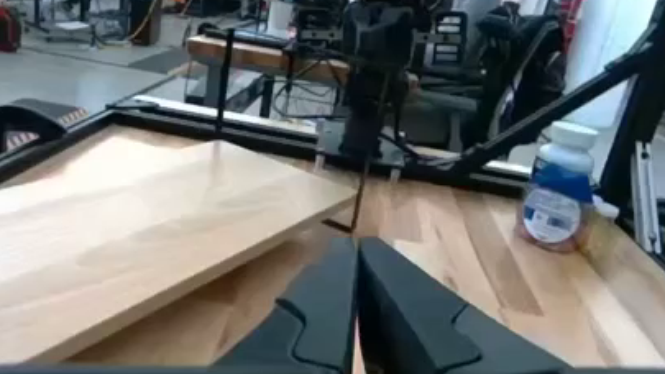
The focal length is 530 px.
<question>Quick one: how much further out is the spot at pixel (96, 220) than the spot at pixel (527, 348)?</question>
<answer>0.348 m.</answer>
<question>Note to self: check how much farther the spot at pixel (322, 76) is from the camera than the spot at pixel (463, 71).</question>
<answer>1.058 m.</answer>
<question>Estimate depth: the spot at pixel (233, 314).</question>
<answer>0.406 m.</answer>
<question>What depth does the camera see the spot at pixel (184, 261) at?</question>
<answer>0.385 m.</answer>
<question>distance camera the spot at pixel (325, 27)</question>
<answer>1.758 m.</answer>
